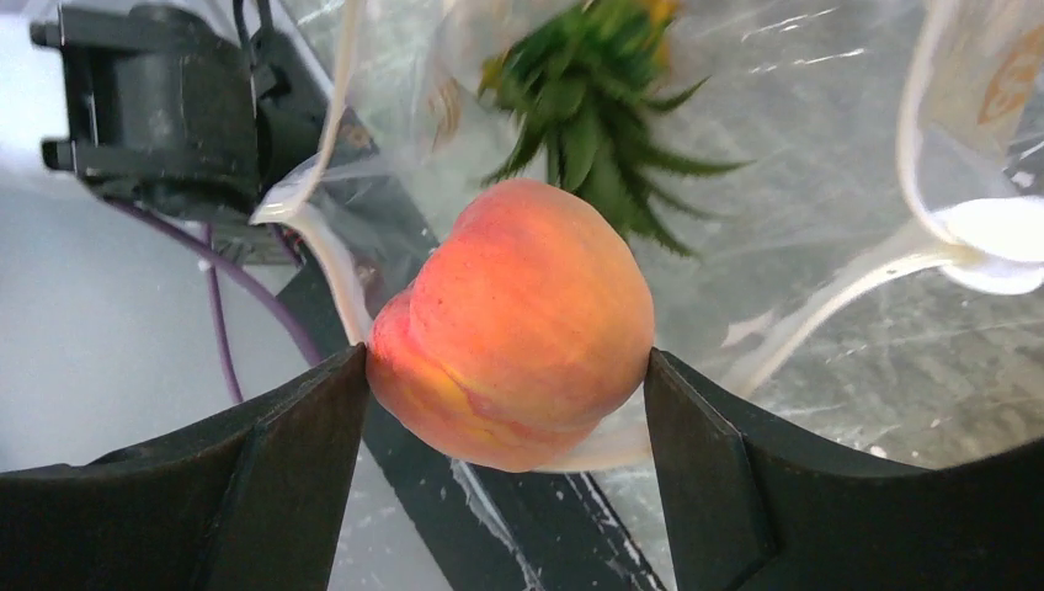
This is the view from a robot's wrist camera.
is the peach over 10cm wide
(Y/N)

N

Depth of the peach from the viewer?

Looks like 12.2cm.

